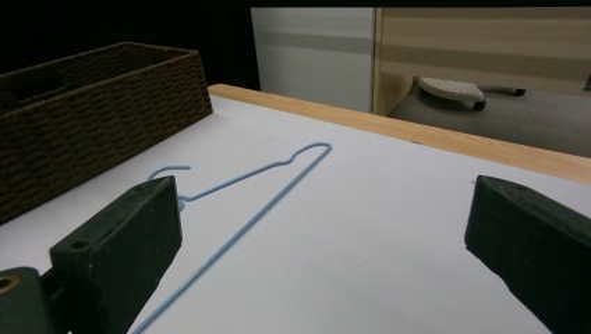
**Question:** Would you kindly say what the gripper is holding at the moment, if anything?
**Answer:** The gripper isn't holding anything; its jaws are open and empty.

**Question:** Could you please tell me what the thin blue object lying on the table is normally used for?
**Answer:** It is a hanger, normally used for hanging up clothes.

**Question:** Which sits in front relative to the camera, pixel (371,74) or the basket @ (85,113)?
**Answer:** the basket @ (85,113)

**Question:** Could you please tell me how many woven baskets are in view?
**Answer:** There is one woven basket in view.

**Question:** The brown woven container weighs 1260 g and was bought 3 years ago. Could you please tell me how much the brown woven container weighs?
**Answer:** 1260 g

